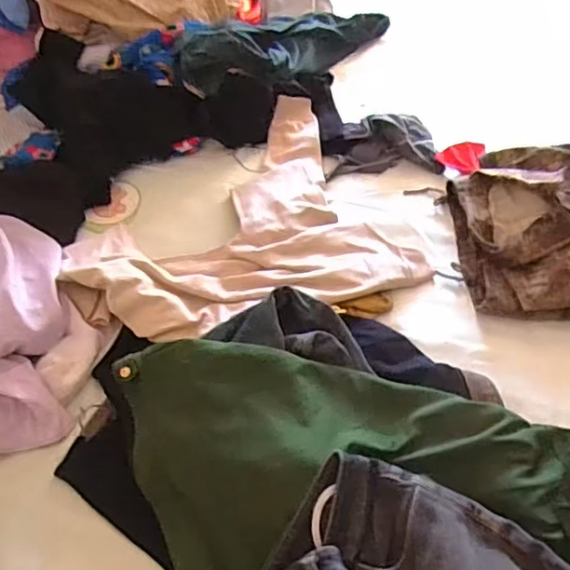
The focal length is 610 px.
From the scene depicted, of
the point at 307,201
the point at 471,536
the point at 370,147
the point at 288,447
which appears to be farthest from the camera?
the point at 370,147

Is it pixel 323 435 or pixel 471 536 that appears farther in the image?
pixel 323 435

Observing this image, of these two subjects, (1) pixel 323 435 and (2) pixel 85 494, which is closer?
(1) pixel 323 435

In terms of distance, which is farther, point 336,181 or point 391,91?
point 391,91

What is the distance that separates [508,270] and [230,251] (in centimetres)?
45.9

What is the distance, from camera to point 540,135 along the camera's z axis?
4.093 ft

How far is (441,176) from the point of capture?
116.2 cm

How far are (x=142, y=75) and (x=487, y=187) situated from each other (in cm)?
74.2

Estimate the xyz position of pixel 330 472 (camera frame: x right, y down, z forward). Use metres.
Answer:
(0.054, 0.225, 0.726)

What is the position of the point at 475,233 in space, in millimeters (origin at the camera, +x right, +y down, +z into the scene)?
(319, -87, 1016)

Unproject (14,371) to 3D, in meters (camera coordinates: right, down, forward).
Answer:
(-0.411, 0.131, 0.921)

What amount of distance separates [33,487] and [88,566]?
146 millimetres

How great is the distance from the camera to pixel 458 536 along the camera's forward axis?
2.108 feet

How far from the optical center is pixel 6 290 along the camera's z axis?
976 mm

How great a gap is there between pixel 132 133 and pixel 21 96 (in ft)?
0.973

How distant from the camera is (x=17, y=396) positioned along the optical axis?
0.909 metres

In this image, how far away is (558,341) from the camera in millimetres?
930

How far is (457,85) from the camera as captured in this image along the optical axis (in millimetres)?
1369

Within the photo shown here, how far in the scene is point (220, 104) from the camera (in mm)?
1261

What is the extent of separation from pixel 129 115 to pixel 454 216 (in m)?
0.689

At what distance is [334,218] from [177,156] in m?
0.400

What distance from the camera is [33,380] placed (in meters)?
0.924

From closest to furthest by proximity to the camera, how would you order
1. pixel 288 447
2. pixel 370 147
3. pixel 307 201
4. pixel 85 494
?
pixel 288 447, pixel 85 494, pixel 307 201, pixel 370 147
